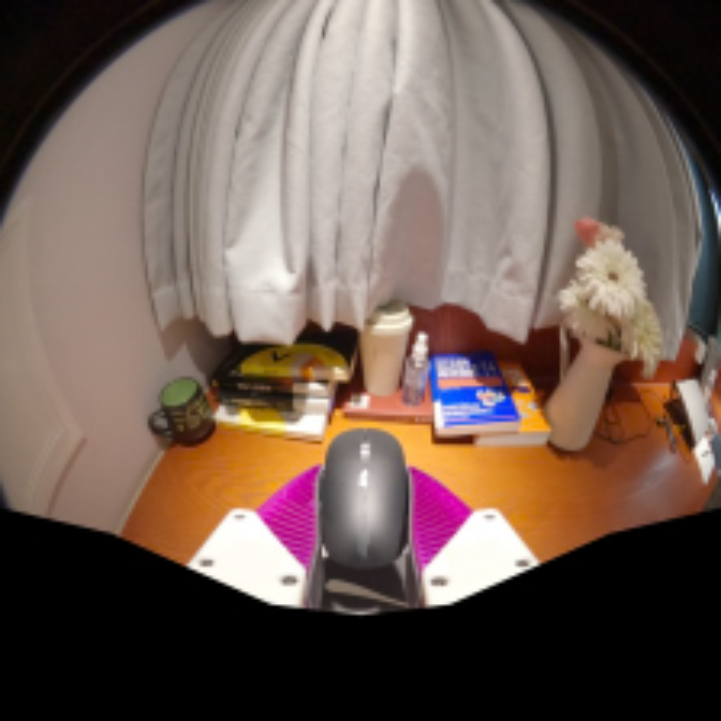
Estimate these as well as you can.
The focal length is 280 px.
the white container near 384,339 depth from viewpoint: 45.1 centimeters
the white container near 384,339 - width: 7.1 centimeters
